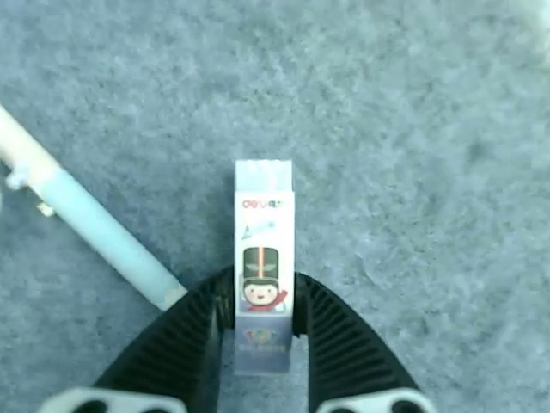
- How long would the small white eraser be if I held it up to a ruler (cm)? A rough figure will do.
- 7cm
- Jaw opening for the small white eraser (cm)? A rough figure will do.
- 2cm
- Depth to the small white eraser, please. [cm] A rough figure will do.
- 11cm
